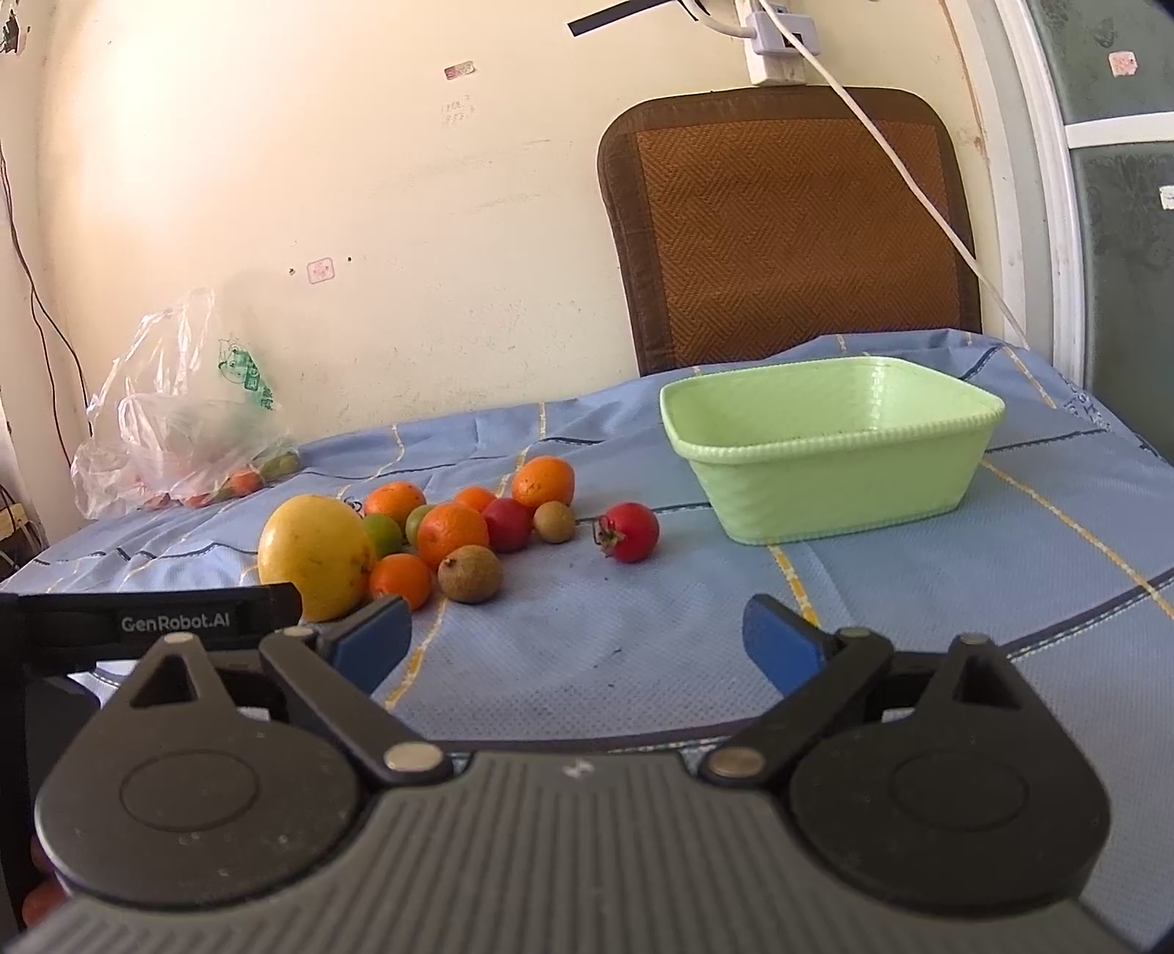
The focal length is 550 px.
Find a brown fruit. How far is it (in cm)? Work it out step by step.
Location: (470, 574)
Edge pixels: (437, 573), (502, 573)
Size in the image = 502 - 437 = 65 px
Actual size ≈ 2.9 cm
Distance = focal length * actual size / size in the image = 550 * 2.9 / 65 = 24.5 cm
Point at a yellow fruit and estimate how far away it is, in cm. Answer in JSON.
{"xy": [315, 544], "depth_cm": 23.0}
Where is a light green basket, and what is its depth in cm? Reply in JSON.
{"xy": [841, 445], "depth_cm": 19.9}
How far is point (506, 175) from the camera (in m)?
0.47
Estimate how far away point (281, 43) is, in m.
0.42
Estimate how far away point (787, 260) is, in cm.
45.8
